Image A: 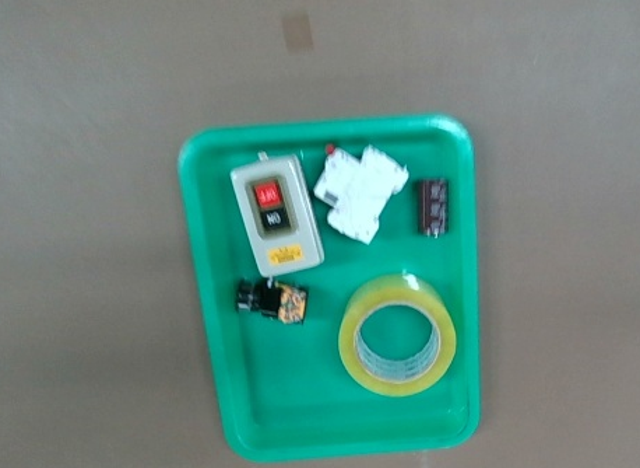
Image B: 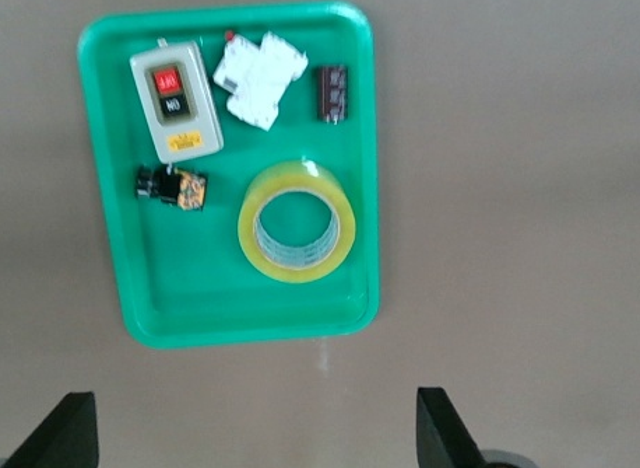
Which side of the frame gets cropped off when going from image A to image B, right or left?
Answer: left
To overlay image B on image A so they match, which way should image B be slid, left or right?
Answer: right
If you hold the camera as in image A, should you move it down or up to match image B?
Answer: down
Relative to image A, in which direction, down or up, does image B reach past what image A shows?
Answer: down
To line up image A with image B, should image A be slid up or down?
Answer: up
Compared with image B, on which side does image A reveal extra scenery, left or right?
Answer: left
